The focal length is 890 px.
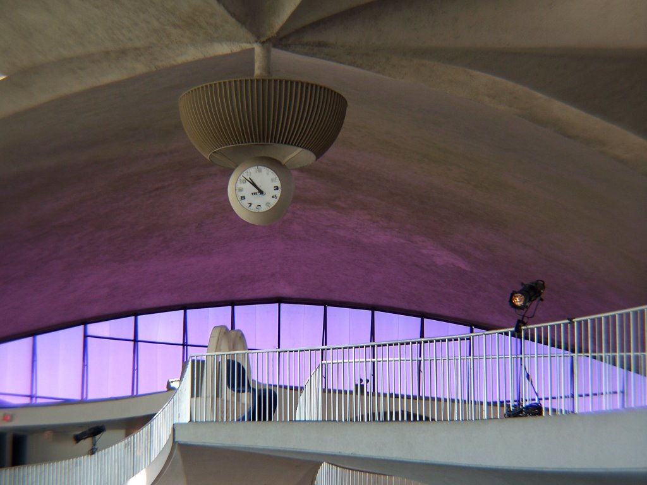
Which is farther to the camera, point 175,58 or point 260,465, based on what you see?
point 260,465

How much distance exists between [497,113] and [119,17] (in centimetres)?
698

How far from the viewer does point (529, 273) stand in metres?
23.4

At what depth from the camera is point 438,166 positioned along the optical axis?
19438mm

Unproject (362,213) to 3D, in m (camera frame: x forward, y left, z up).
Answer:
(23.81, -1.04, 0.79)

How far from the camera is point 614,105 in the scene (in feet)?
44.6

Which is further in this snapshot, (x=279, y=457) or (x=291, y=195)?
(x=279, y=457)

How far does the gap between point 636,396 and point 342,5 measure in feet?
23.9

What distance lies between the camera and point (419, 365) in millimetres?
29078

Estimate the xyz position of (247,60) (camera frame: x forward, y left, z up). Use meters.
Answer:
(16.20, 1.39, 3.33)

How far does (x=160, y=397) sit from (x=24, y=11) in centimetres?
1588

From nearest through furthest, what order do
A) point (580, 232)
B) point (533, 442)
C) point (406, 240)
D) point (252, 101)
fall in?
point (533, 442)
point (252, 101)
point (580, 232)
point (406, 240)

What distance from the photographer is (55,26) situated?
12.7 meters

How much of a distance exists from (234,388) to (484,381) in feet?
18.8

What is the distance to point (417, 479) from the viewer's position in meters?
14.5

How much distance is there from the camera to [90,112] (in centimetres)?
1658

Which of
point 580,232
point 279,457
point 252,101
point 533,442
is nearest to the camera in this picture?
point 533,442

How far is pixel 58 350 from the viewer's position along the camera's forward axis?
29.1m

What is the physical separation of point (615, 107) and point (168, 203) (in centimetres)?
1289

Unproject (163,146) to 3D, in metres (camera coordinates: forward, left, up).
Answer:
(19.75, 3.56, 2.15)

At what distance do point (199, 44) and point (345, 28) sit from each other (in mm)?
2218

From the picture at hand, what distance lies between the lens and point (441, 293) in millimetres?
27844

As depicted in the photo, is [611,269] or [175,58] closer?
[175,58]
